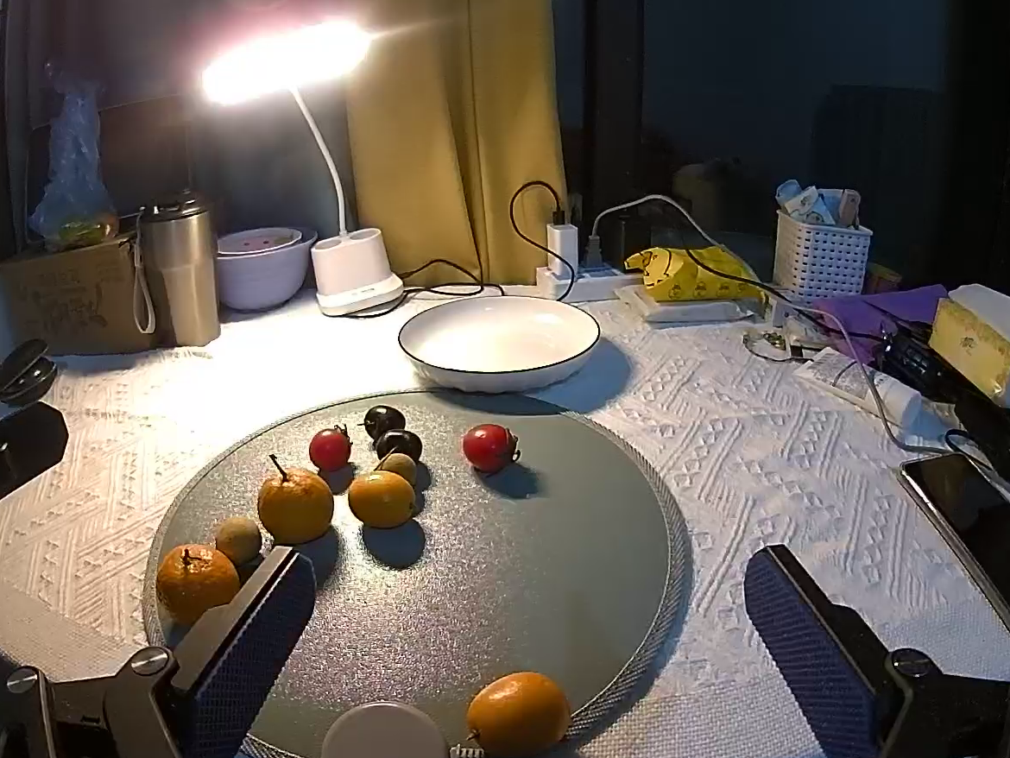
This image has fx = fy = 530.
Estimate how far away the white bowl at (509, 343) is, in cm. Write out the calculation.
True span ~ 17.2 cm
Opposite edges: (399, 344), (596, 344)
Apparent span = 596 - 399 = 197 px
Distance from the camera = focal length * true span / apparent span = 530 * 17.2 / 197 = 46.3 cm
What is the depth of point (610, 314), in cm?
57.6
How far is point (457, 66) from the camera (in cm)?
51.9
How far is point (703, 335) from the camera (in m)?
0.53
